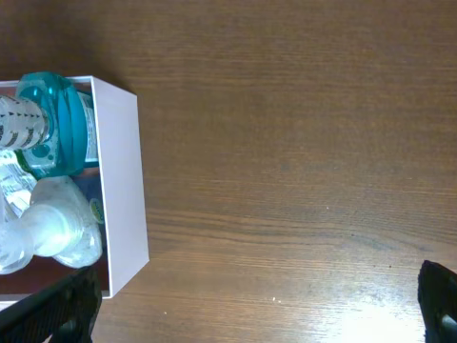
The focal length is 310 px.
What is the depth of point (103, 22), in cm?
34.1
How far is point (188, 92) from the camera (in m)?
0.343
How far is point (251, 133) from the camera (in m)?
0.343
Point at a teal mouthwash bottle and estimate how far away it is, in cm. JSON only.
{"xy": [39, 123], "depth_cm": 20.0}
